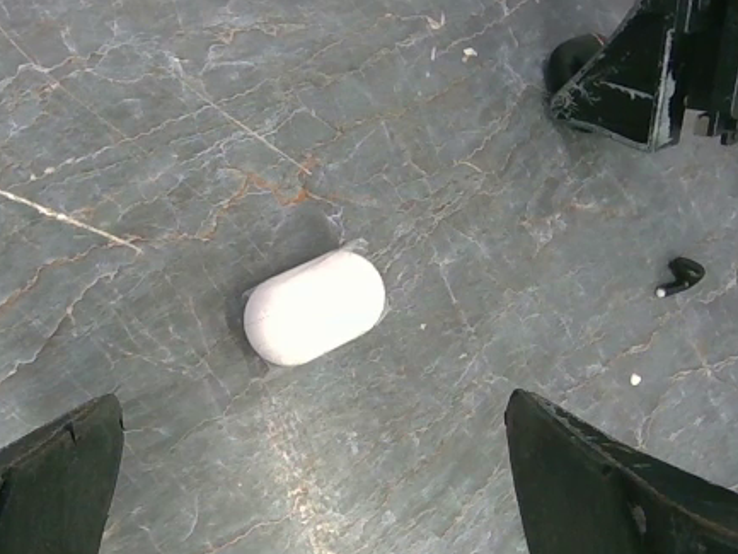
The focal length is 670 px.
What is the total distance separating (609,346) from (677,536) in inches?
12.34

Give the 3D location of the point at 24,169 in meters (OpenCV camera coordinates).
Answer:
(-0.143, -0.045, 0.271)

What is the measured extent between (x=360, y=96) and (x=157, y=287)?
5.59 inches

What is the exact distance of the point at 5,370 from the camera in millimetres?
253

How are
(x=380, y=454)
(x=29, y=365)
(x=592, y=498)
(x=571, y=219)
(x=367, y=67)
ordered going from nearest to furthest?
1. (x=592, y=498)
2. (x=29, y=365)
3. (x=380, y=454)
4. (x=367, y=67)
5. (x=571, y=219)

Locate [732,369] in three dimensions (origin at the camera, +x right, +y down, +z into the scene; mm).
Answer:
(219, 56, 414)

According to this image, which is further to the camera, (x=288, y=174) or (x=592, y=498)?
(x=288, y=174)

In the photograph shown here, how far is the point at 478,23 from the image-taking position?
0.385 meters

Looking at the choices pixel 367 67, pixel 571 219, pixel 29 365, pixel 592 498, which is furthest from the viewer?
pixel 571 219

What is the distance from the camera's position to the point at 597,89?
35.3 cm

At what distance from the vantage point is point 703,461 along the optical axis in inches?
15.39

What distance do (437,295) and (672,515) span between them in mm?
257

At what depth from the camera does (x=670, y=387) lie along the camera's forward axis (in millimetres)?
392

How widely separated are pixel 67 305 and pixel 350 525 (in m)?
0.157

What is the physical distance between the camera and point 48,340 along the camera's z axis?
262 millimetres

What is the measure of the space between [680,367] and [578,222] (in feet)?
0.346

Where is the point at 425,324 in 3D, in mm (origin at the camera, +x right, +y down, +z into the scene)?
(27, 24, 334)

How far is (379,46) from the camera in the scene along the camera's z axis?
13.96 inches

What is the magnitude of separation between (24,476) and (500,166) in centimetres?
31.6

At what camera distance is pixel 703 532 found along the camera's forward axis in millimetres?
77

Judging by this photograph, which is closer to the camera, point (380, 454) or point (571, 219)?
point (380, 454)

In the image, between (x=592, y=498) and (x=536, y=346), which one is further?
(x=536, y=346)

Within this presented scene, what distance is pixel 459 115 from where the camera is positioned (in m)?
0.367
